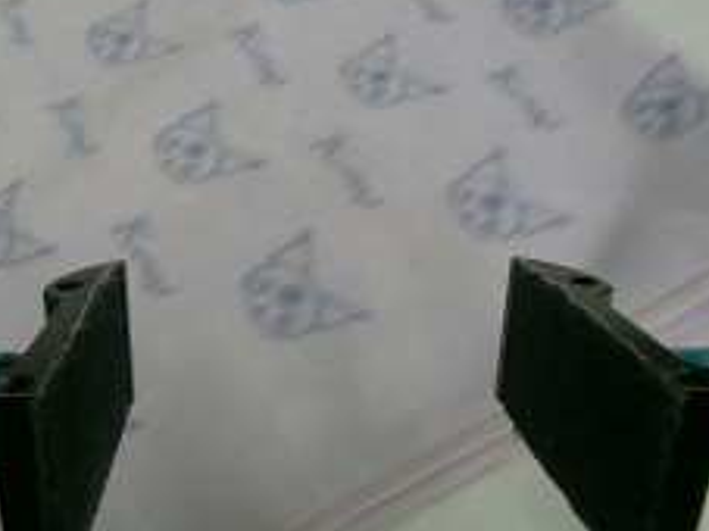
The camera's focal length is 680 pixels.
<question>What's the camera's distance to the point at (x=182, y=98)? Report lengths in m. No need to be exact.</question>
<answer>The distance from the camera to the point at (x=182, y=98) is 0.20 meters.</answer>
<question>Determine whether the point at (x=545, y=23) is positioned farther from the camera than the point at (x=563, y=454).</question>
<answer>yes</answer>
<question>Please estimate how far the point at (x=267, y=107) lies from the point at (x=582, y=313). Report lengths in m. No need to be exact.</question>
<answer>Taking depth into account, the point at (x=267, y=107) and the point at (x=582, y=313) are 0.14 meters apart.</answer>
<question>Quick one: depth of the point at (x=267, y=107)? Report lengths in m. No need to be exact.</question>
<answer>The range from the camera to the point at (x=267, y=107) is 0.20 meters.</answer>
